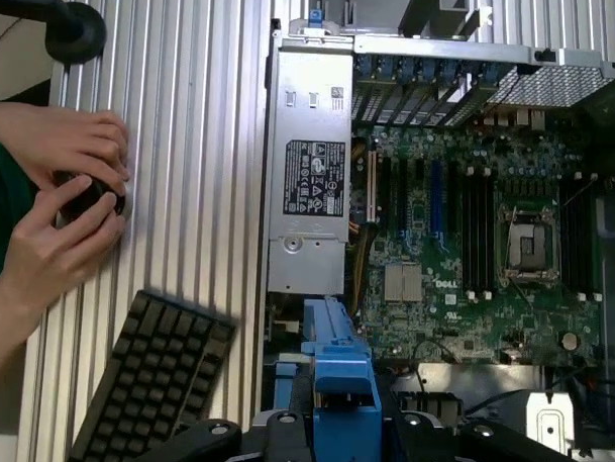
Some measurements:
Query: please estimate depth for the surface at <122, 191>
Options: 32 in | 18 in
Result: 18 in
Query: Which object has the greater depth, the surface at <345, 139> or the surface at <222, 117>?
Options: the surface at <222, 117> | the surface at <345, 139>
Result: the surface at <222, 117>
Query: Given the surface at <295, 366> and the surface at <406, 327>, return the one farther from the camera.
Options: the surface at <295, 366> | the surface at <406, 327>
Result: the surface at <406, 327>
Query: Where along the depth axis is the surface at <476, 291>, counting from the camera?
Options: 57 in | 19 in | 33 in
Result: 19 in
